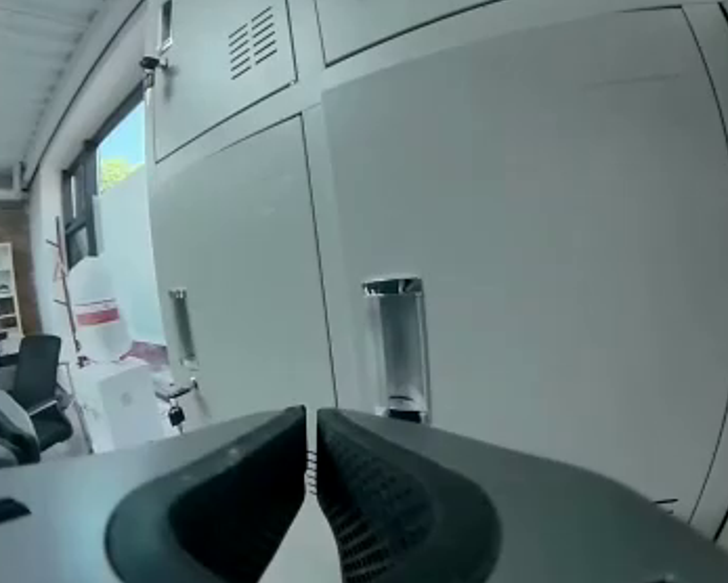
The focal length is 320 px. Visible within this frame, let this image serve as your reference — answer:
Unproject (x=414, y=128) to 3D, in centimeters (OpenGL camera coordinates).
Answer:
(3.9, 11.4, -20.8)

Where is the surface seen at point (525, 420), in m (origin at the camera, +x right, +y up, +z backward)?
(0.113, -0.090, -0.210)

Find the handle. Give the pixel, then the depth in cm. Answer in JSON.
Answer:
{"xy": [395, 349], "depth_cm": 24.3}

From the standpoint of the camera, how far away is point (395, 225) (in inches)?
8.96

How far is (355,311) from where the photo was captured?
9.97 inches

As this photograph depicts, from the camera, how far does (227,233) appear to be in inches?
12.20

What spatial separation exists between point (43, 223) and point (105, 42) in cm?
238.3

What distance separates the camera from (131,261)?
1.934 m

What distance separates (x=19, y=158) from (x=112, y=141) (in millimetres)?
2093

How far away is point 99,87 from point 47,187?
1.936m

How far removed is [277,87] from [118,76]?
222.6cm

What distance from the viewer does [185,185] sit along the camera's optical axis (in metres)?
0.331

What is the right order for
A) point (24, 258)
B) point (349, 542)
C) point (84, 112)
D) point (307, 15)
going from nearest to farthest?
point (349, 542) → point (307, 15) → point (84, 112) → point (24, 258)

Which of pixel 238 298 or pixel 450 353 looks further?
pixel 238 298

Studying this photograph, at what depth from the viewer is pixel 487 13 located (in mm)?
166

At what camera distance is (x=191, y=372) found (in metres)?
0.380

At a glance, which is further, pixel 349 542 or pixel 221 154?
pixel 221 154

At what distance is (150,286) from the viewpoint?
6.046 feet
